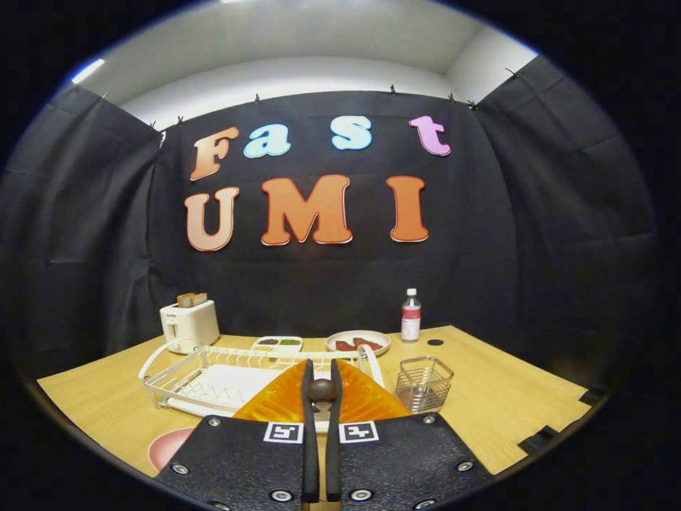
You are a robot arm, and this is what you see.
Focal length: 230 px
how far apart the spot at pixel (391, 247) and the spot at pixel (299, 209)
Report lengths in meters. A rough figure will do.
0.38 m

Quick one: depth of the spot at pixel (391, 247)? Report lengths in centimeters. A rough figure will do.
84 cm

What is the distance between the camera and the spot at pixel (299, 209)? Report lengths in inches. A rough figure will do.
33 in

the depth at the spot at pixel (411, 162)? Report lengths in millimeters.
869 mm

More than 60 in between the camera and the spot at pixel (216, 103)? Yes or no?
no

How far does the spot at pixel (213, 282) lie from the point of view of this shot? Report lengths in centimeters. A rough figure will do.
83 cm

